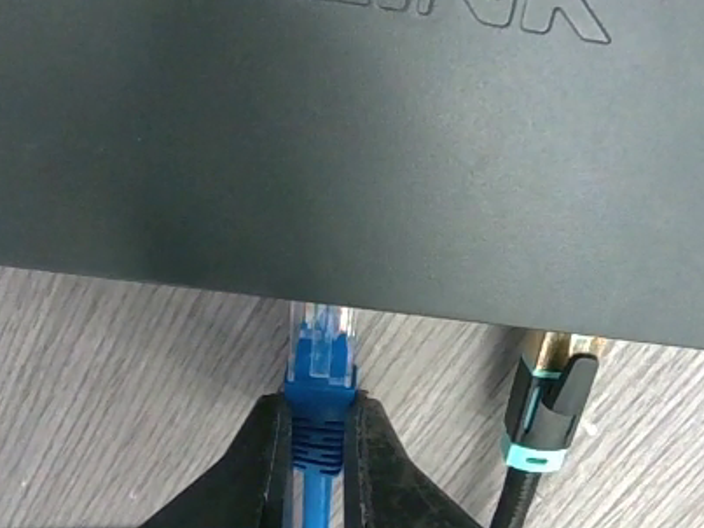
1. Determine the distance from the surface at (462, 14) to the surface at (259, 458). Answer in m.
0.067 m
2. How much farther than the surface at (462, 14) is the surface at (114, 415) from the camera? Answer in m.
0.049 m
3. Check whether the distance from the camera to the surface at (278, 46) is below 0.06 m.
no
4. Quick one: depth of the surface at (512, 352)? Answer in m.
0.152 m
